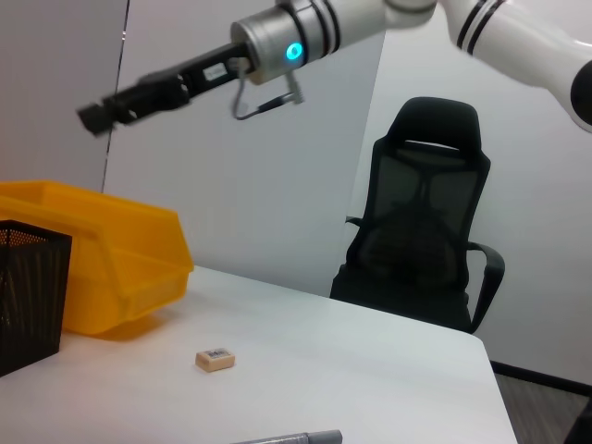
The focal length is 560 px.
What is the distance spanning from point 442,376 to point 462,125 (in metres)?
1.70

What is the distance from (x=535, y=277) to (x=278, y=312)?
2.03 metres

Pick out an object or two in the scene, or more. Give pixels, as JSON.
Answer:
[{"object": "trash can", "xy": [121, 260]}]

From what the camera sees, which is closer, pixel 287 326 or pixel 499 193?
pixel 287 326

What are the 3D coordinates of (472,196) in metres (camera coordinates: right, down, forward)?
(0.703, -0.107, 2.180)

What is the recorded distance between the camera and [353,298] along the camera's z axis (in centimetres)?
201.6

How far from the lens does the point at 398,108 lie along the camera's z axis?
241.9 cm

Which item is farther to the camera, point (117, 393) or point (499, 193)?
point (499, 193)

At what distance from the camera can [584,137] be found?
7.669 feet

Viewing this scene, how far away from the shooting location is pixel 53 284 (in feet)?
1.59

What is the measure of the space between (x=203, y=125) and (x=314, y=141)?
0.17 m

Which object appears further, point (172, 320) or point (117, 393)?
point (172, 320)

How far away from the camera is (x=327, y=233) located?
90.2 centimetres

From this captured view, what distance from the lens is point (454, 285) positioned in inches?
86.91

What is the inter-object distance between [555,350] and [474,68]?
50.50 inches

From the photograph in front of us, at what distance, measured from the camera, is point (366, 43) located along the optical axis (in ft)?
2.76

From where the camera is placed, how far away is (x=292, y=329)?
688 millimetres

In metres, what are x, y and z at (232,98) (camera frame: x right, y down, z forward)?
(-0.088, -0.195, 0.872)
